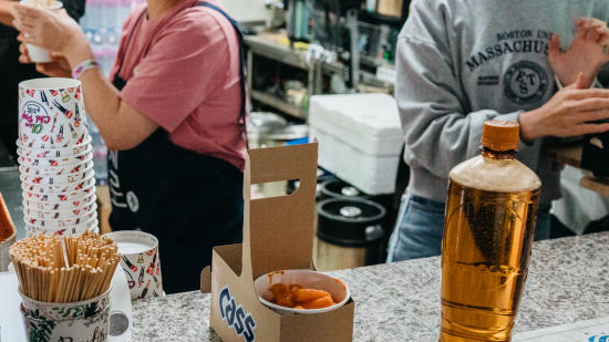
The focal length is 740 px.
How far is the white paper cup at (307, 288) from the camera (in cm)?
100.1
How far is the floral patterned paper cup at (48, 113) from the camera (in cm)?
125.8
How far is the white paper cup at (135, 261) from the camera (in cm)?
122.9
